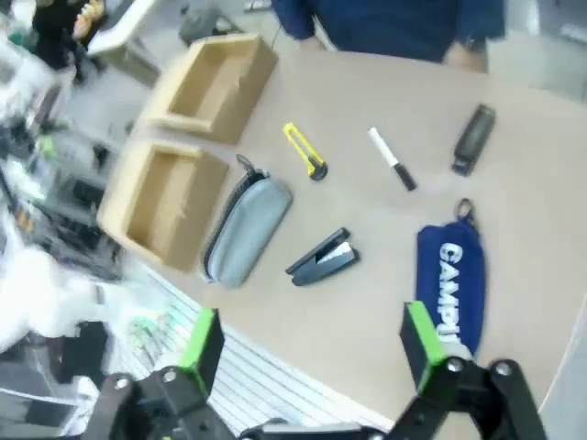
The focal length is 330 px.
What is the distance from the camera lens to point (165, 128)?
871mm

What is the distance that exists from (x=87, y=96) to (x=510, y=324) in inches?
220.38

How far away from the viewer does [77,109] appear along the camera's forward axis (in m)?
4.243

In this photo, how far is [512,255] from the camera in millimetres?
401

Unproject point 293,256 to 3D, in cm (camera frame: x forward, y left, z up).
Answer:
(57.3, 0.0, -5.2)

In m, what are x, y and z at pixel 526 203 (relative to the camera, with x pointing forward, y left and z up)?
(0.405, -0.343, 0.033)

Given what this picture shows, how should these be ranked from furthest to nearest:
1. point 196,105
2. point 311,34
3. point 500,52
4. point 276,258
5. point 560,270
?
point 500,52, point 196,105, point 311,34, point 276,258, point 560,270

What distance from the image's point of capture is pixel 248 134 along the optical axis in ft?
2.290

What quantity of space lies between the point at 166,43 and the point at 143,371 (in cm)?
333.2

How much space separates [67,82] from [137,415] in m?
2.481

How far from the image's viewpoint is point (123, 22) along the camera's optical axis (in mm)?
1504

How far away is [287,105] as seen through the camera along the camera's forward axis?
0.664m

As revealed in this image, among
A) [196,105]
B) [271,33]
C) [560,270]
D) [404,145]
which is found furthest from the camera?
[271,33]

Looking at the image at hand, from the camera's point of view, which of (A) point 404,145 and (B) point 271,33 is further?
(B) point 271,33

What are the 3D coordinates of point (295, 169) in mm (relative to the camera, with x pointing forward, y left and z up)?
(614, -3, 107)

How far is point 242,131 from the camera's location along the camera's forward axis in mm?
705

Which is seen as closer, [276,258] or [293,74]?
[276,258]

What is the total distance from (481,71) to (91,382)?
1.387m

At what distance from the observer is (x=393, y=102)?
1.803ft

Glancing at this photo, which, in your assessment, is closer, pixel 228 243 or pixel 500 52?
pixel 228 243

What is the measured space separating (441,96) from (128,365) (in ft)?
3.739

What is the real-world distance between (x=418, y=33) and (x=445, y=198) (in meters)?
0.323

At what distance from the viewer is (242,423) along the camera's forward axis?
2.277 feet
